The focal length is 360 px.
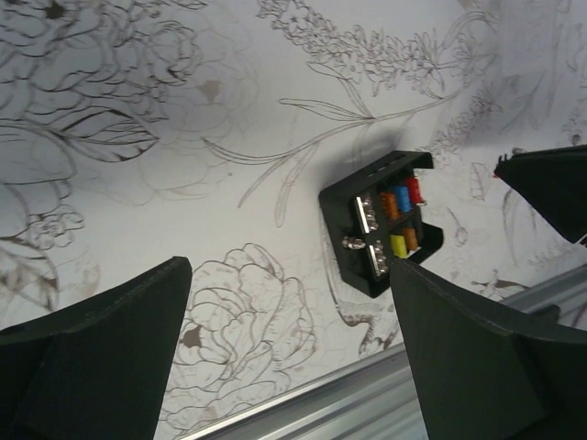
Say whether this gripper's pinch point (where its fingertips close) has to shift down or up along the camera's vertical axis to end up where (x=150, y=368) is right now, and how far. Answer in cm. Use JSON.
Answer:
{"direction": "down", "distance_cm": 2.7}

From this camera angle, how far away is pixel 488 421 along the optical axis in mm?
78

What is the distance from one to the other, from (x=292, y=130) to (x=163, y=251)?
112 millimetres

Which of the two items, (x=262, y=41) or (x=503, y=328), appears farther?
(x=262, y=41)

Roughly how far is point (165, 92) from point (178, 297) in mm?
117

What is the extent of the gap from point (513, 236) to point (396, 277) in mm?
361

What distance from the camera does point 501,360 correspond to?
7.2 cm

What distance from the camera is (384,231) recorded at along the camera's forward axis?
0.882ft

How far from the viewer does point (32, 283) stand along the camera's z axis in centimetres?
17.9

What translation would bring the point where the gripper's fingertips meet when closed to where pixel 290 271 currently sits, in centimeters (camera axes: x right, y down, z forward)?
(0.4, 1.9, 11.2)

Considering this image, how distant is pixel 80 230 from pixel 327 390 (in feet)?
0.785

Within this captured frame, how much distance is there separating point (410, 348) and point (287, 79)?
0.575 feet

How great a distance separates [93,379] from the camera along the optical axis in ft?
0.254

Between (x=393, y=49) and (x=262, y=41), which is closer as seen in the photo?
(x=262, y=41)

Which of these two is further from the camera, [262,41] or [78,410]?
[262,41]

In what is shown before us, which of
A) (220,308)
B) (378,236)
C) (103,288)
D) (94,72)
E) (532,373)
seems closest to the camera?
(532,373)

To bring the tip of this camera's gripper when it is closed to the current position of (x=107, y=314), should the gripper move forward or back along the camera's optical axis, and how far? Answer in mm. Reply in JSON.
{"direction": "back", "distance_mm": 65}

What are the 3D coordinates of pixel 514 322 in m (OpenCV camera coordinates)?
(0.049, 0.023, 0.079)

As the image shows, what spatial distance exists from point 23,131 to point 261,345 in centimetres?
19.4

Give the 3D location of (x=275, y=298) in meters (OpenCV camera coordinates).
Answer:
(-0.013, 0.056, 0.260)

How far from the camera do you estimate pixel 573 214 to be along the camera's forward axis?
0.257m

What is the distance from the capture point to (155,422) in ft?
0.369

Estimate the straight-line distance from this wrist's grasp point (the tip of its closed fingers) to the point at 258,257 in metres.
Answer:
0.097

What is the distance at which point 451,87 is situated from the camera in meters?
0.312

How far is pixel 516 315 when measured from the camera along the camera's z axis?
0.280 ft

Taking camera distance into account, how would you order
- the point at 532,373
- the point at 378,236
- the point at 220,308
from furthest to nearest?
1. the point at 378,236
2. the point at 220,308
3. the point at 532,373

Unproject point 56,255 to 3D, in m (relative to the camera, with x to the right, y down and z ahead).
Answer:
(-0.121, 0.017, 0.181)
